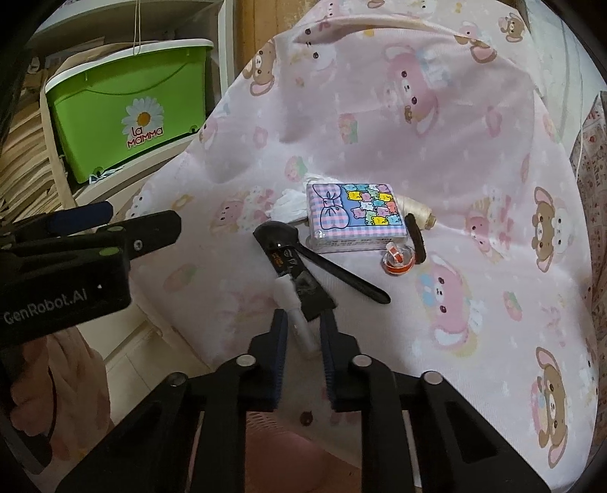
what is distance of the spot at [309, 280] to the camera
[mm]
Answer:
Estimated at 149 mm.
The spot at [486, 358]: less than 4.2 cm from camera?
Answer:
no
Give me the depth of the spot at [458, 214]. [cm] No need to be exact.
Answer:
It's roughly 19 cm from the lens.
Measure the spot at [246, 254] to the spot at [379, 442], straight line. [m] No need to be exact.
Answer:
Roughly 0.16 m.
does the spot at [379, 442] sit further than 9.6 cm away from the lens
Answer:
no
